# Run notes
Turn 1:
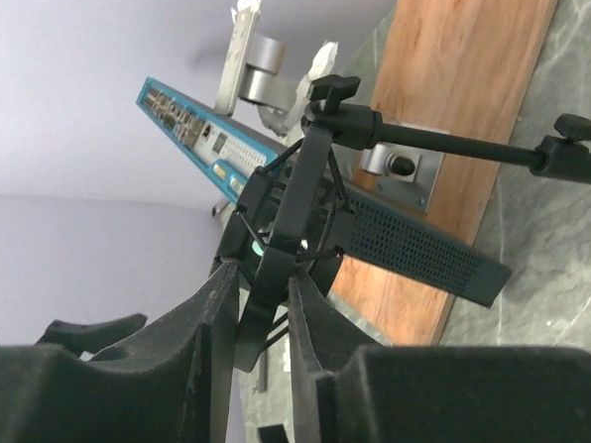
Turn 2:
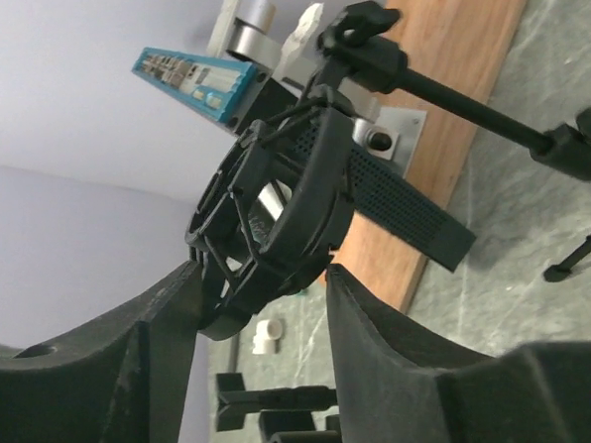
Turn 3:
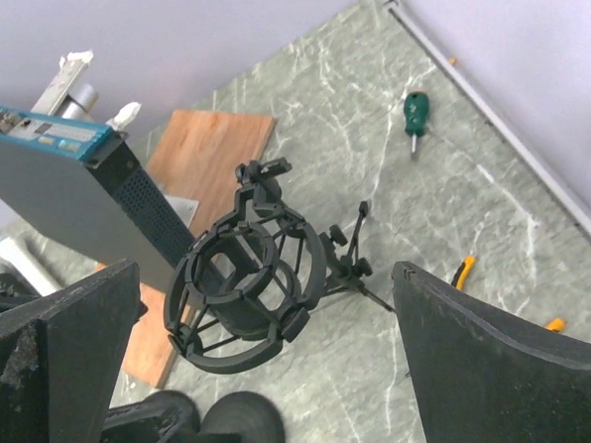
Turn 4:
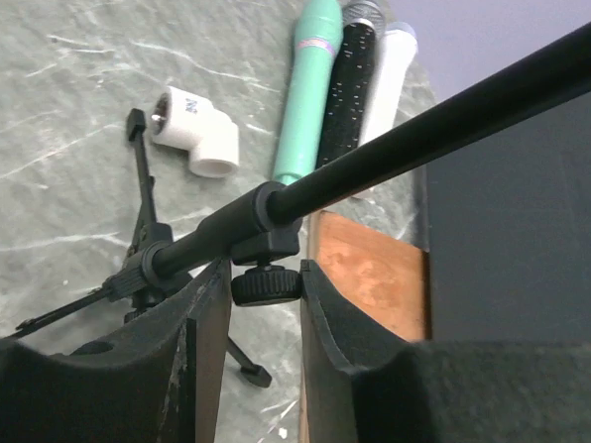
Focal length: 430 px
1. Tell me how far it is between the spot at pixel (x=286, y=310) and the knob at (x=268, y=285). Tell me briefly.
About 0.195 m, straight-line.
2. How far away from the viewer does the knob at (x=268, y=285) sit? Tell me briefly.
About 0.132 m from the camera.
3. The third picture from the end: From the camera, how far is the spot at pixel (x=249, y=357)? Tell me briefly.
About 0.806 m from the camera.
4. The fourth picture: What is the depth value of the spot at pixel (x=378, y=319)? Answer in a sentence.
The depth is 0.365 m.
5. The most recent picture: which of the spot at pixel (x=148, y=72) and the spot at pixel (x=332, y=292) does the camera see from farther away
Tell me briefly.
Probably the spot at pixel (x=148, y=72).
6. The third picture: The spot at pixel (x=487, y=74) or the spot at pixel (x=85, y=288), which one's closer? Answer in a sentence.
The nearer one is the spot at pixel (x=85, y=288).
